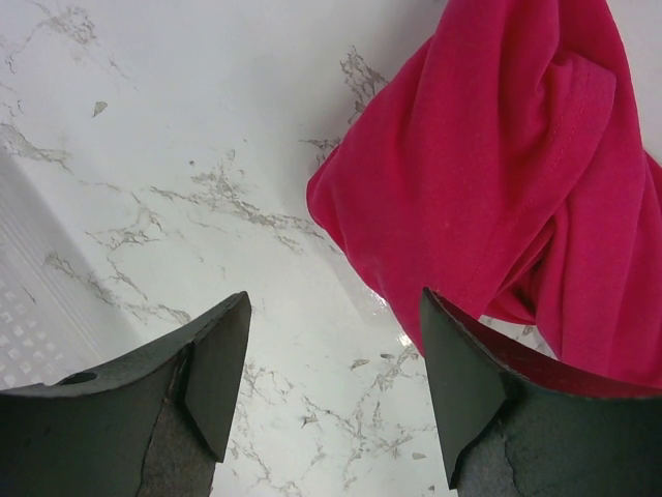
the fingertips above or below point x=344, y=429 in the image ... above
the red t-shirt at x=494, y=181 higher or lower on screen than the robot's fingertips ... higher
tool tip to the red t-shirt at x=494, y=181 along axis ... 6.2 centimetres
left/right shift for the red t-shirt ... 7.4 centimetres to the right
